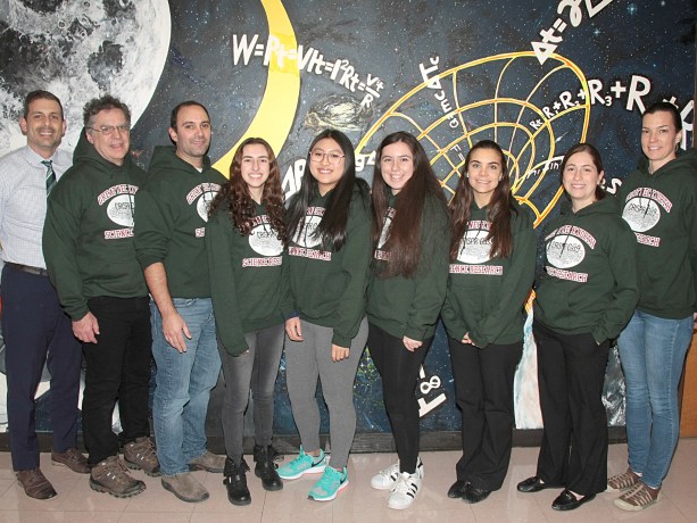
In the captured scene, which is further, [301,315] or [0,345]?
[0,345]

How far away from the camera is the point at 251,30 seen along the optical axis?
314 cm

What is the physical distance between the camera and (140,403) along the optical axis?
3.13m

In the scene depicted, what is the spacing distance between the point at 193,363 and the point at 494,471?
1.49 meters

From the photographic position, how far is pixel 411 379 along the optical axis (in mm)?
2761

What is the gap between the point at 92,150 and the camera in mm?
2813

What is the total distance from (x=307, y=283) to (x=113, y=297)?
2.93 feet

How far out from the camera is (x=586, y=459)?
110 inches

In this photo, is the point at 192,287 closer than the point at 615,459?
Yes

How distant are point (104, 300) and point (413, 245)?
1.42 metres

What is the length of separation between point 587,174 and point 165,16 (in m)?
2.19

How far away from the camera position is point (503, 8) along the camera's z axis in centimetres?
318

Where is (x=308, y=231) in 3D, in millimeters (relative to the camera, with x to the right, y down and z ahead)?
(-177, -134, 2738)

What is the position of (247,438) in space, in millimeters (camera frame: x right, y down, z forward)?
(-560, 978, 3411)

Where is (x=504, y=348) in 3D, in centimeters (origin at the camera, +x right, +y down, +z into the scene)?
(69, 38, 272)

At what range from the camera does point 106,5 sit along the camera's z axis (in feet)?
10.2

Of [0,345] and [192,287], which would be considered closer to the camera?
[192,287]

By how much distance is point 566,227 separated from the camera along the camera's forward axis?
272cm

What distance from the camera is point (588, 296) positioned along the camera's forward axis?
2661 millimetres

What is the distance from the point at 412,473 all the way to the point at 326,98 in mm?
1921

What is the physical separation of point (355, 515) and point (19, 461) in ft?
5.31
